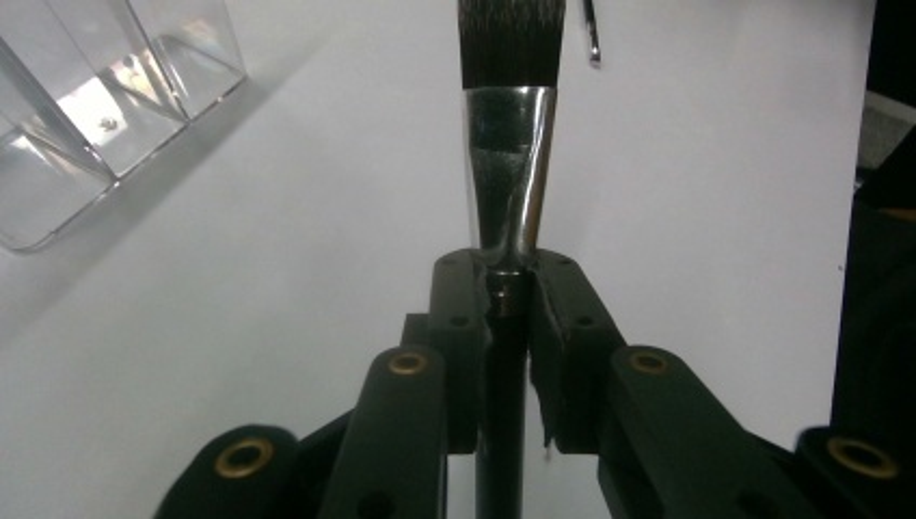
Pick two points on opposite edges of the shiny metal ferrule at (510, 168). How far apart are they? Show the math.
True size ≈ 3.3 cm
Edges: (510, 87), (510, 273)
Size in pixels = 273 - 87 = 186 px
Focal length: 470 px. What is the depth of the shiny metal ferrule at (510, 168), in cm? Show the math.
Distance from the camera = focal length · true size / size in pixels = 470 · 3.3 / 186 = 8.3 cm
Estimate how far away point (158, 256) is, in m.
0.185
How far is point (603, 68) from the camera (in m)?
0.277
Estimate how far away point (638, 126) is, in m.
0.256
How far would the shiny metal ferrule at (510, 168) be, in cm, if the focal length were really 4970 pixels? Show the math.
Distance from the camera = focal length · true size / size in pixels = 4970 · 3.3 / 186 = 88.2 cm
